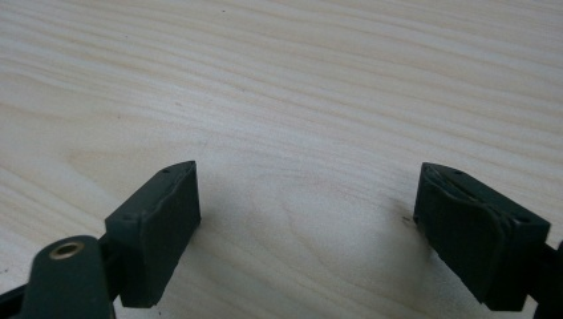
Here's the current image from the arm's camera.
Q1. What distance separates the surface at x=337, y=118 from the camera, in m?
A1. ~0.127 m

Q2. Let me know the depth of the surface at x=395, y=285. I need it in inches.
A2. ~3.7 in

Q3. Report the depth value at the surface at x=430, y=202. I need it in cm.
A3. ~8.3 cm

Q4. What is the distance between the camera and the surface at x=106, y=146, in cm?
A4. ~12.0 cm

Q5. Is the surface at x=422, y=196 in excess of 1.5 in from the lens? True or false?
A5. true

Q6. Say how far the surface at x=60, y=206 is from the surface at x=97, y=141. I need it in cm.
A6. ~2.9 cm

